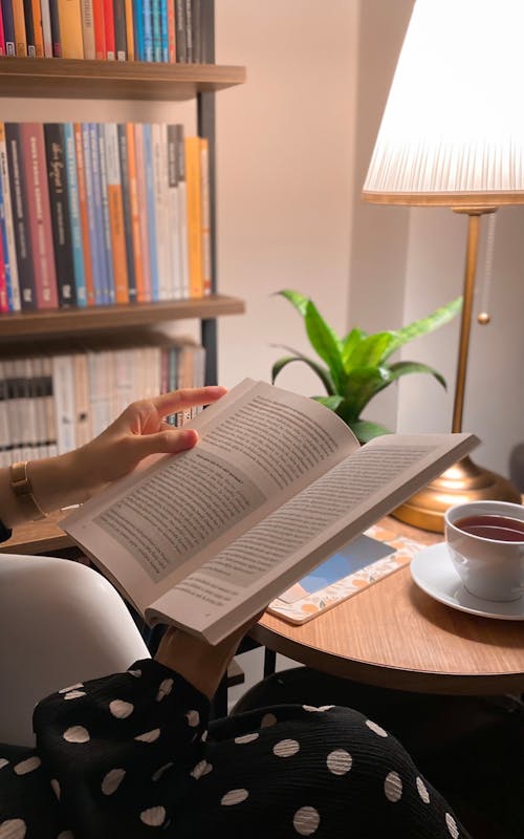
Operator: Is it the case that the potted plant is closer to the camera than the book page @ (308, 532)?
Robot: No
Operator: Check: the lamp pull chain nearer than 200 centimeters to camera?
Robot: Yes
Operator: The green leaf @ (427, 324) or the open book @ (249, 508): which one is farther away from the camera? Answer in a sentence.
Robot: Of the green leaf @ (427, 324) and the open book @ (249, 508), the one farther from the camera is the green leaf.
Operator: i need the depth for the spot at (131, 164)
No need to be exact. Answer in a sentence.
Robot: The distance from the camera to the spot at (131, 164) comes out to 110 centimeters.
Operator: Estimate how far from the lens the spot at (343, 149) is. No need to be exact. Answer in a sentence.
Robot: The depth of the spot at (343, 149) is 130 centimeters.
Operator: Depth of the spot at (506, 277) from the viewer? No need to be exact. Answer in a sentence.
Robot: Relative to the camera, the spot at (506, 277) sits at a depth of 121 centimeters.
